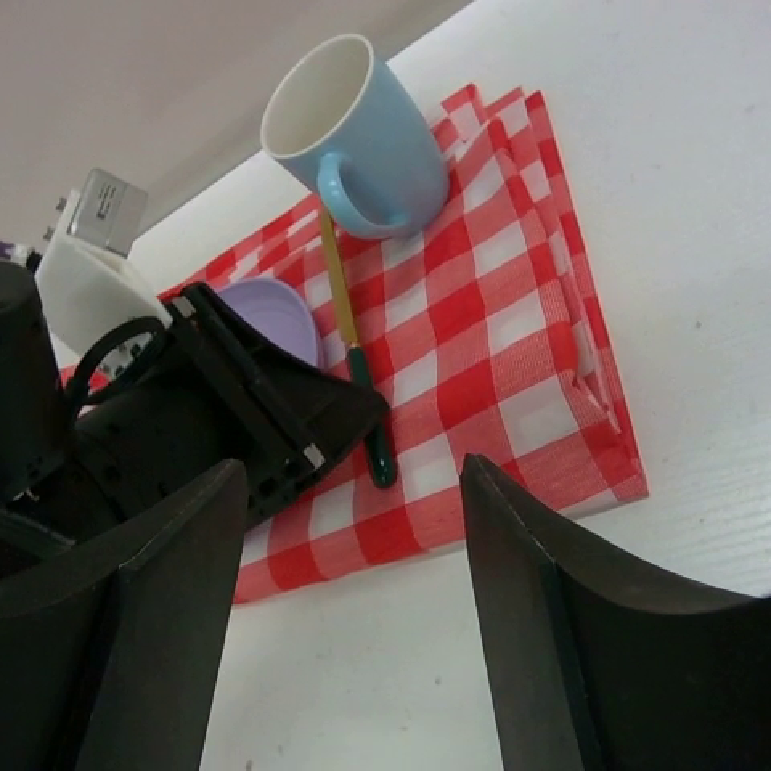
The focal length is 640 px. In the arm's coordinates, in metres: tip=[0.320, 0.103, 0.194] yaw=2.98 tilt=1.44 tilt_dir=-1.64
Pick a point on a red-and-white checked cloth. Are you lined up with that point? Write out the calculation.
Red-and-white checked cloth: pixel (485, 338)
Spot straight below the gripper: (606, 597)
Offset right in the image: about -0.027 m
Offset up in the image: about 0.128 m
Image right, in the arm's axes = (cos(yaw), sin(yaw)) = (cos(2.98), sin(2.98)) = (-0.987, 0.161)
Image up, in the arm's axes = (-sin(yaw), cos(yaw)) = (-0.161, -0.987)
Move = offset right * image right + offset up * image up = -0.027 * (-0.987, 0.161) + 0.128 * (-0.161, -0.987) = (0.006, -0.131) m
New position = tip + move = (0.320, 0.103) + (0.006, -0.131) = (0.326, -0.028) m
Distance to move = sqrt(0.006^2 + (-0.131)^2) = 0.131 m
Lined up (within 0.02 m)? 0.131 >= 0.02, so no
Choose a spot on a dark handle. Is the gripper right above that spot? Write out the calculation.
Dark handle: pixel (378, 442)
Spot straight below the gripper: (606, 597)
Offset right in the image: about -0.094 m
Offset up in the image: about 0.088 m
Image right, in the arm's axes = (cos(yaw), sin(yaw)) = (cos(2.98), sin(2.98)) = (-0.987, 0.161)
Image up, in the arm's axes = (-sin(yaw), cos(yaw)) = (-0.161, -0.987)
Move = offset right * image right + offset up * image up = -0.094 * (-0.987, 0.161) + 0.088 * (-0.161, -0.987) = (0.079, -0.102) m
New position = tip + move = (0.320, 0.103) + (0.079, -0.102) = (0.399, 0.001) m
Distance to move = sqrt(0.079^2 + (-0.102)^2) = 0.129 m
Lined up (within 0.02 m)? 0.129 >= 0.02, so no
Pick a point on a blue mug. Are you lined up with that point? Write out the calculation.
Blue mug: pixel (342, 124)
Spot straight below the gripper: (606, 597)
Offset right in the image: about -0.050 m
Offset up in the image: about 0.222 m
Image right, in the arm's axes = (cos(yaw), sin(yaw)) = (cos(2.98), sin(2.98)) = (-0.987, 0.161)
Image up, in the arm's axes = (-sin(yaw), cos(yaw)) = (-0.161, -0.987)
Move = offset right * image right + offset up * image up = -0.050 * (-0.987, 0.161) + 0.222 * (-0.161, -0.987) = (0.014, -0.227) m
New position = tip + move = (0.320, 0.103) + (0.014, -0.227) = (0.334, -0.124) m
Distance to move = sqrt(0.014^2 + (-0.227)^2) = 0.227 m
Lined up (within 0.02 m)? 0.227 >= 0.02, so no
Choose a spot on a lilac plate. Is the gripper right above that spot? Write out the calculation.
Lilac plate: pixel (267, 304)
Spot straight below the gripper: (606, 597)
Offset right in the image: about -0.191 m
Offset up in the image: about 0.225 m
Image right, in the arm's axes = (cos(yaw), sin(yaw)) = (cos(2.98), sin(2.98)) = (-0.987, 0.161)
Image up, in the arm's axes = (-sin(yaw), cos(yaw)) = (-0.161, -0.987)
Move = offset right * image right + offset up * image up = -0.191 * (-0.987, 0.161) + 0.225 * (-0.161, -0.987) = (0.152, -0.253) m
New position = tip + move = (0.320, 0.103) + (0.152, -0.253) = (0.472, -0.150) m
Distance to move = sqrt(0.152^2 + (-0.253)^2) = 0.295 m
Lined up (within 0.02 m)? 0.295 >= 0.02, so no
